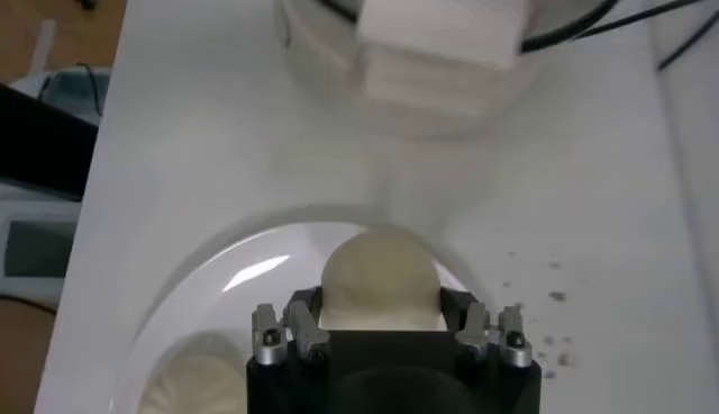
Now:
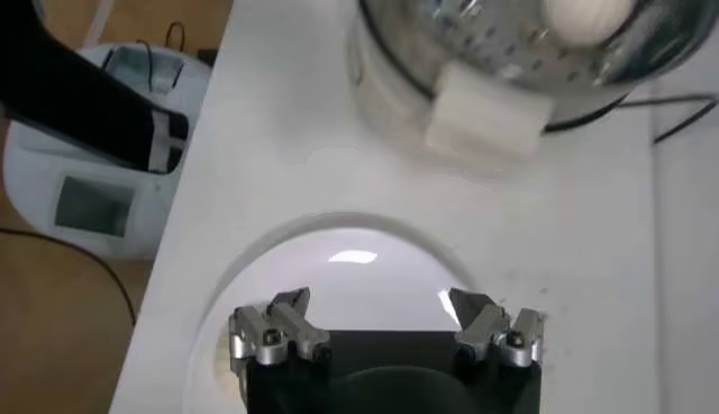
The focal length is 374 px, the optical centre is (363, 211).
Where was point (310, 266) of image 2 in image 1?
[257, 278]
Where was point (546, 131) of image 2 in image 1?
[524, 48]
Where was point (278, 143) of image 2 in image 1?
[203, 135]
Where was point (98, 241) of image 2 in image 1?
[58, 286]
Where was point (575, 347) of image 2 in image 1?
[605, 329]
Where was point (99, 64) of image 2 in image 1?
[34, 94]
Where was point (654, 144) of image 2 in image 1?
[659, 71]
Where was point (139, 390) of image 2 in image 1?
out of view
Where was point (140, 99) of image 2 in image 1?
[82, 124]
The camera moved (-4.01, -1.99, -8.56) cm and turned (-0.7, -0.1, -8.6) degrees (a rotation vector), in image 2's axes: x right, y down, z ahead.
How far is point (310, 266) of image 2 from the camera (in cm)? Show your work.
Same point in image 1: (257, 278)
Lens distortion: small
Corrected for the turn = (257, 278) rotated by (0.7, 0.1, 8.6) degrees = (249, 257)
Disparity in x = 249 - 310 = -61 px
Pixels from centre = 249 - 363 = -114 px
Depth = (focal length * move right - pixels from centre * move ahead) / disparity = (374 * (-4.01) - (-114) * (-8.56)) / (-61) = (-1499.74 - 975.84) / (-61) = -2475.58 / (-61) = 40.6 cm
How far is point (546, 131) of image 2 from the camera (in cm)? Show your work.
Same point in image 1: (524, 48)
Lens distortion: small
Corrected for the turn = (524, 48) rotated by (0.7, 0.1, 8.6) degrees = (549, 69)
Disparity in y = 69 - 131 = -62 px
Pixels from centre = 69 - 211 = -142 px
Depth = (focal length * move down - pixels from centre * move ahead) / disparity = (374 * (-1.99) - (-142) * (-8.56)) / (-62) = (-744.26 - 1215.52) / (-62) = -1959.78 / (-62) = 31.6 cm
